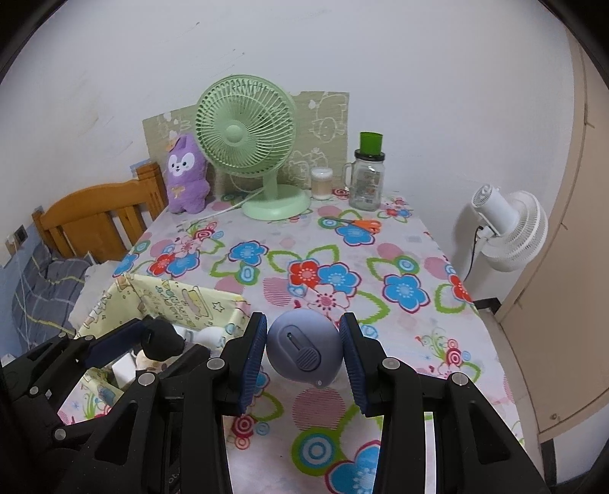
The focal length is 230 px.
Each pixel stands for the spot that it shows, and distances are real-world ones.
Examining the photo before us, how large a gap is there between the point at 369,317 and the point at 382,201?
38.3 centimetres

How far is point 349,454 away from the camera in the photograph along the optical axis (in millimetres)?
176

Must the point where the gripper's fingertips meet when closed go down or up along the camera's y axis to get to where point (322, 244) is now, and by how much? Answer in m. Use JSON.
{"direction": "up", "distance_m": 0.067}

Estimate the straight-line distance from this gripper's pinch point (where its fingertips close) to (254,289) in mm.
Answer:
244

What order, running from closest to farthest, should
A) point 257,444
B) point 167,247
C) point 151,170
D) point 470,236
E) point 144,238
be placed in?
1. point 257,444
2. point 167,247
3. point 144,238
4. point 151,170
5. point 470,236

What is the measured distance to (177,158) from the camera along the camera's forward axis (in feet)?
1.693

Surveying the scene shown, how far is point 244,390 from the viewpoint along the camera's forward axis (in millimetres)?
70

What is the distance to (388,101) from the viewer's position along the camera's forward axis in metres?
0.488

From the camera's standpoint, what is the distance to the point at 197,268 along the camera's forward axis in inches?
15.91

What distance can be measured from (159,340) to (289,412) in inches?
6.41

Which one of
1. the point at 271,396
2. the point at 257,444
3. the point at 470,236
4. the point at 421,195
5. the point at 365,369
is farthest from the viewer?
the point at 470,236

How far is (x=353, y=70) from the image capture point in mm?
439

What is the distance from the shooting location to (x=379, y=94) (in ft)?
1.562

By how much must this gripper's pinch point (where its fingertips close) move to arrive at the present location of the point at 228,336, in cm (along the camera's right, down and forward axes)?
(-6.6, 3.0, 6.1)

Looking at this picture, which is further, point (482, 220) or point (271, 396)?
point (482, 220)

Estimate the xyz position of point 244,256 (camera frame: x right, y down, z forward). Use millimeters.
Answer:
(-109, -6, 428)

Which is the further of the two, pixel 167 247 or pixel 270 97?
pixel 167 247

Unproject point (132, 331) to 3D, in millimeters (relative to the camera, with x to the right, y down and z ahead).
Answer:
(-120, 51, 128)

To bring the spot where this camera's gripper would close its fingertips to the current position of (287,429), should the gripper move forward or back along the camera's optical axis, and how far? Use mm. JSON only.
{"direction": "forward", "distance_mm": 72}

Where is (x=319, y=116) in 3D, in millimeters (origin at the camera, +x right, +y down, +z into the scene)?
(43, -376, 529)

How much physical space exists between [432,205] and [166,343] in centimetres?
80.2

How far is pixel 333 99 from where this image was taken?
0.497 meters

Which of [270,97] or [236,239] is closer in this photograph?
[270,97]

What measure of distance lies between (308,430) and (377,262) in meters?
0.296

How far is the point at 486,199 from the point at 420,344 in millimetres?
519

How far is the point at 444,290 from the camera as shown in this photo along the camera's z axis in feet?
1.122

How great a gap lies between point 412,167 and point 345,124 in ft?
0.781
